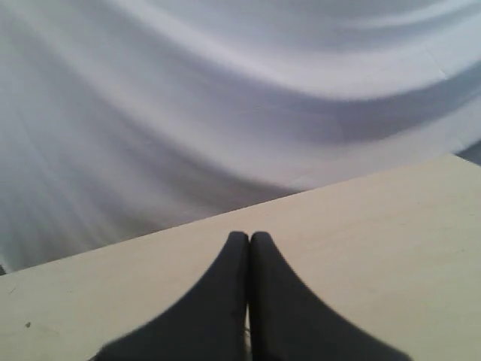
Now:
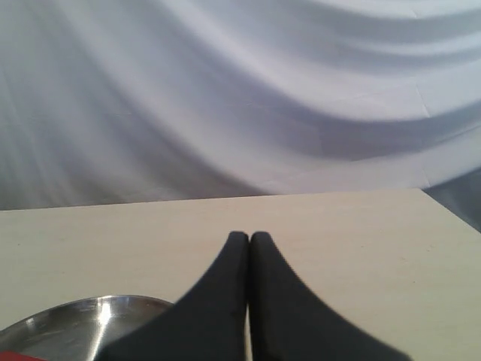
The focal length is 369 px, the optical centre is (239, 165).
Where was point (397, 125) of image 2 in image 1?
[416, 94]
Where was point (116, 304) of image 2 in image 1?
hidden
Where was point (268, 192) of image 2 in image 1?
[298, 190]
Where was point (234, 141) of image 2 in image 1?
[254, 147]
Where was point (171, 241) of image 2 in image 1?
[209, 258]
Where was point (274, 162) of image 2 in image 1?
[298, 159]
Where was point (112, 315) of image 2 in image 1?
hidden
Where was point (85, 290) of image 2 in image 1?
[135, 322]
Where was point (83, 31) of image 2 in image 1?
[90, 77]
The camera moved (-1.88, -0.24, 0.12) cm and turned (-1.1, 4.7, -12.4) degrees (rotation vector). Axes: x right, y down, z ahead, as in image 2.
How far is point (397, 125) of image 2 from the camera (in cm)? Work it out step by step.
Same point in image 1: (416, 94)
Lens distortion: small
Without the rotation = (416, 94) rotated by (1.1, -4.7, 12.4) degrees = (392, 125)
Shift in x = 392 - 397 = -5 px, too small to triangulate
Estimated depth ≈ 116.1 cm
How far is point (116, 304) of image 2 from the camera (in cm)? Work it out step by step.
Same point in image 1: hidden, so can't triangulate
Estimated depth ≈ 41.7 cm
